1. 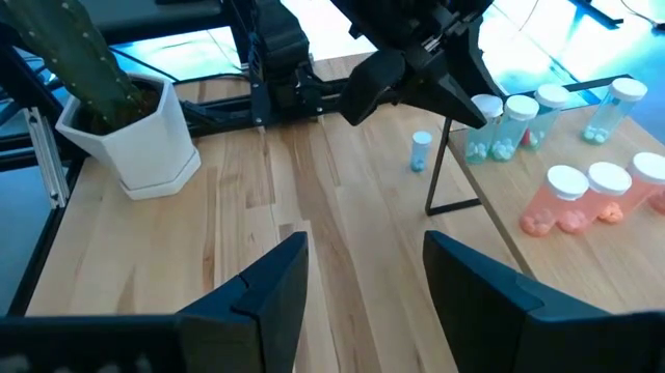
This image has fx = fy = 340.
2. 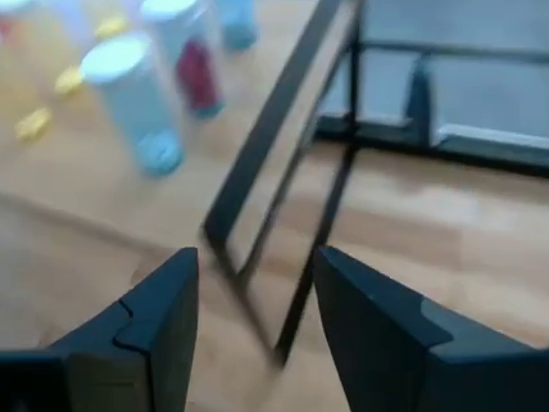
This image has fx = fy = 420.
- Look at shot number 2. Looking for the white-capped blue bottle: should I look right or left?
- left
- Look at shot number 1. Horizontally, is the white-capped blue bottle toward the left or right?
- right
